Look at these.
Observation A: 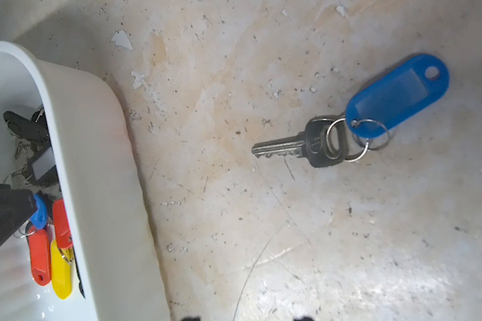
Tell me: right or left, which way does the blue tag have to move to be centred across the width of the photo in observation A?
Left
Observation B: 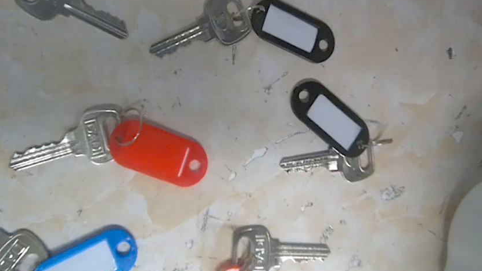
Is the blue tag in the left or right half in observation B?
Left
